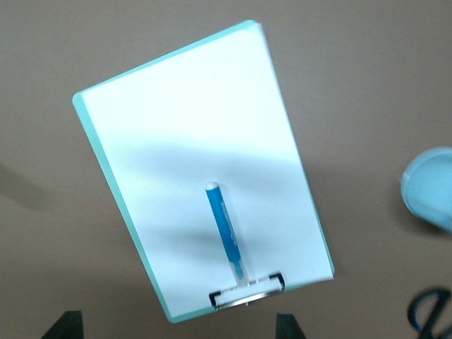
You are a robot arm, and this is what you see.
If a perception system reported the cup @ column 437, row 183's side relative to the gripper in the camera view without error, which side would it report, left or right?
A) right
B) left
A
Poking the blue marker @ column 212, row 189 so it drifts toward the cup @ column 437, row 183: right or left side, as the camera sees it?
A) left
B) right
A
